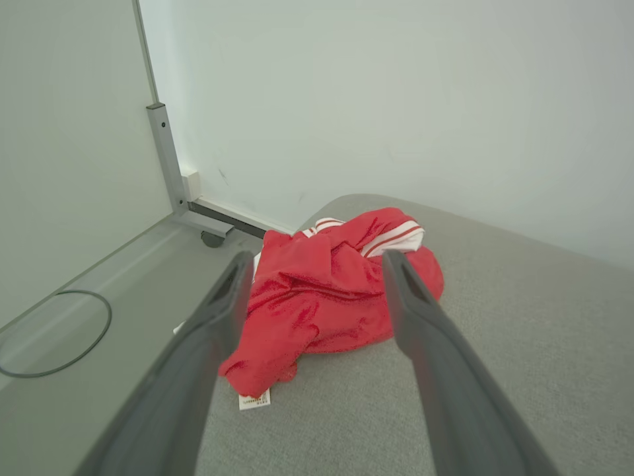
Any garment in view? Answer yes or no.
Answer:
yes
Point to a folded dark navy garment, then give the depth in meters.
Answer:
The camera can't see the folded dark navy garment from here.
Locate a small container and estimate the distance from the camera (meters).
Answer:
I don't see any small container in this image.
